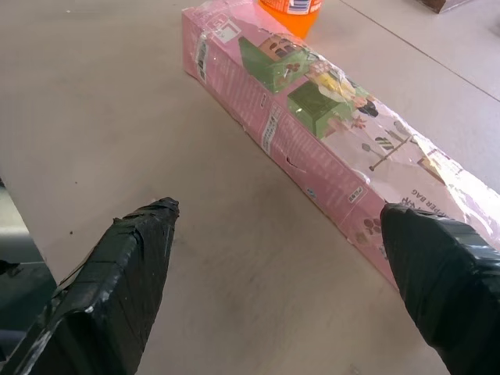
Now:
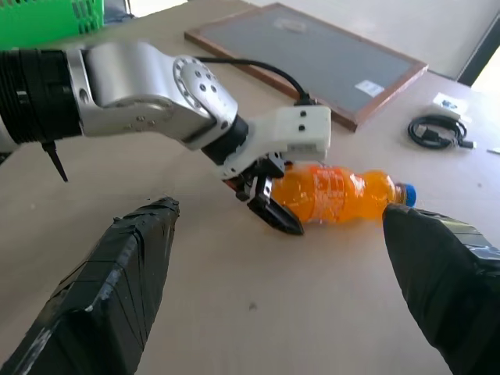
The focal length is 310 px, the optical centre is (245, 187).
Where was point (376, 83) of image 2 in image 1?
out of view
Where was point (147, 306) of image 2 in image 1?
on the gripper
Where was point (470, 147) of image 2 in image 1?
out of view
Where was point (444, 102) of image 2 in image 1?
out of view
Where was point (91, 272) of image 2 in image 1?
on the gripper
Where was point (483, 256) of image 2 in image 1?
on the gripper
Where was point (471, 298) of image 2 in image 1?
on the gripper
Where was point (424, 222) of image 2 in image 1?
on the gripper
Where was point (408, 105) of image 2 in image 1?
out of view
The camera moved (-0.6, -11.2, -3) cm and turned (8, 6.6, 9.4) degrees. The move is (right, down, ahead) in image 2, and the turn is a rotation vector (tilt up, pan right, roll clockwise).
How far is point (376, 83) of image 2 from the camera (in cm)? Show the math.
In image 1: out of view, so can't triangulate
Depth ~ 55.6 cm
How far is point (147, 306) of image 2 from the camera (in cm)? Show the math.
In image 1: it moves with the camera, so can't triangulate
Depth ~ 7.5 cm
